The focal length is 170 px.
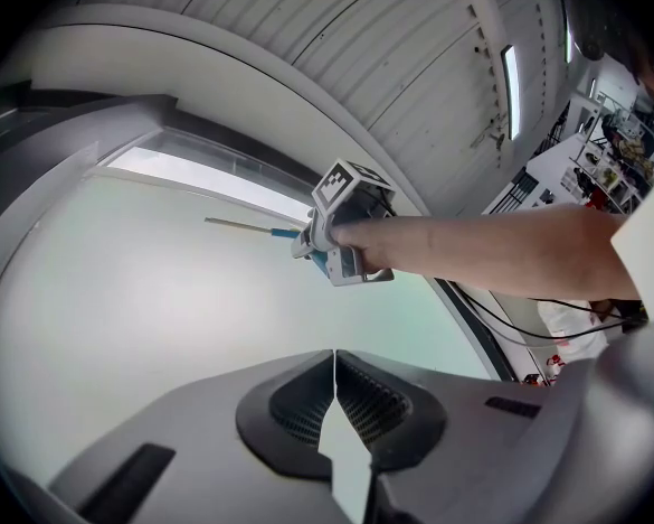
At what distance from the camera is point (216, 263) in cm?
22.9

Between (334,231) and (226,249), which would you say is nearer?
(334,231)

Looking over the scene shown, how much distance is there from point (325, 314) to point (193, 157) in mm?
718

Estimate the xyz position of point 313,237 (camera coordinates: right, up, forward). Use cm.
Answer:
(-1.8, 3.3, 23.0)

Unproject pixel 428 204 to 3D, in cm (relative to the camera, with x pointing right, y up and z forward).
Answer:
(144.8, 84.0, 213.7)

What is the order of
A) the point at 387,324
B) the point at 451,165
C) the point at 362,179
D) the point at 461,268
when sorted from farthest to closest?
the point at 451,165 > the point at 387,324 > the point at 362,179 > the point at 461,268

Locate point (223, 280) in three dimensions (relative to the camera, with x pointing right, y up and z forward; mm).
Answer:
(-147, -25, 218)

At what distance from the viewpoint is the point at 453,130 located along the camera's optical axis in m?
1.281

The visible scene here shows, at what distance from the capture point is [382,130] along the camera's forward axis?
115.9 centimetres

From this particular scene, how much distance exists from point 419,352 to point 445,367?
15.6 centimetres

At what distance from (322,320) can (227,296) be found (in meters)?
0.156

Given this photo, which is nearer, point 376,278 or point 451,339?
point 376,278

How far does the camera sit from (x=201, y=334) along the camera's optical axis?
153 mm

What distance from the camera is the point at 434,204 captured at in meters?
2.176

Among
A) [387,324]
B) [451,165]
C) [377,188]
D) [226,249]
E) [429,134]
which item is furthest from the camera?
[451,165]

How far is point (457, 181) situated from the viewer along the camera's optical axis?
1.953 m

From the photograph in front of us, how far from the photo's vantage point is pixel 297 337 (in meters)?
0.227

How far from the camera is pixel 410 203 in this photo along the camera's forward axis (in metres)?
1.529

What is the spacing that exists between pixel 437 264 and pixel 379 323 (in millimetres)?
270

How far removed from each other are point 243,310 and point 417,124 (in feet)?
6.115

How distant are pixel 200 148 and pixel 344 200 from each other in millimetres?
767

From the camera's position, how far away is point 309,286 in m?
0.323

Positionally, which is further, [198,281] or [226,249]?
[226,249]
